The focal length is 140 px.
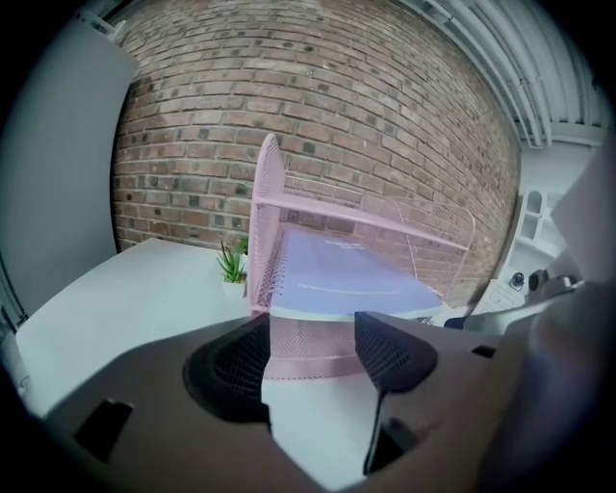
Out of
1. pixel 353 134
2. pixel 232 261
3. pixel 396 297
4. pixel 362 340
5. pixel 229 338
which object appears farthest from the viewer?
pixel 353 134

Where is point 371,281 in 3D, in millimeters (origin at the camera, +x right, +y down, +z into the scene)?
(59, 36, 133)

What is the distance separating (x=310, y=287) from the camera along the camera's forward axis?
0.371 feet

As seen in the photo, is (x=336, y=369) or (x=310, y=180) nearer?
(x=336, y=369)

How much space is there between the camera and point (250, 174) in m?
0.424

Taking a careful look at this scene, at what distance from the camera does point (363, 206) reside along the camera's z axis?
38.4 centimetres

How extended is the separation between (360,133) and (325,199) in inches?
10.78

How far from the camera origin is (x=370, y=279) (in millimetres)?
136

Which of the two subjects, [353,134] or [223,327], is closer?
[223,327]

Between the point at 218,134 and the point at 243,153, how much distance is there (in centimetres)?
11.1

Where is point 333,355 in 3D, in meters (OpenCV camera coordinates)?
(0.028, 0.131, 0.145)

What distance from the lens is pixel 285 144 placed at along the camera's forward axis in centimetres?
40.7

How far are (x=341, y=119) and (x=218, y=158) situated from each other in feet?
1.398

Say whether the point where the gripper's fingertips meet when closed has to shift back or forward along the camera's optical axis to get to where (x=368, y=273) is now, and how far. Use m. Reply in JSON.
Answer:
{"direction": "forward", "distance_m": 0.035}

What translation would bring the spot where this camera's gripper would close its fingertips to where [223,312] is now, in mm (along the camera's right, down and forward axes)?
(-184, 86, 146)

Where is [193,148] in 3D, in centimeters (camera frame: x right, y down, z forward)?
(-38.7, -32.0, 35.5)

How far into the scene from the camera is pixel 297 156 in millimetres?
426

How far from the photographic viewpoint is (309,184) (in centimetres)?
46.4

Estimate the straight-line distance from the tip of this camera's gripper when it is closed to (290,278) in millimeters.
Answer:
36

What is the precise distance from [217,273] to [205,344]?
393 mm

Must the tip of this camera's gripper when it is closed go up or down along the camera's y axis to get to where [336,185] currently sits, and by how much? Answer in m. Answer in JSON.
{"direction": "up", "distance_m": 0.259}

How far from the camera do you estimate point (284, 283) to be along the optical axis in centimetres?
11.2

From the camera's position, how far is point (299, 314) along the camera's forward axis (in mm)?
91

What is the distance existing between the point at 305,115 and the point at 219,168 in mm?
329

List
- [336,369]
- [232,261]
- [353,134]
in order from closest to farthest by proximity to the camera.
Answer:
[336,369] < [232,261] < [353,134]

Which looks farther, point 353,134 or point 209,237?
point 209,237

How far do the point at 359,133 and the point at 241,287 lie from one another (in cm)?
59.4
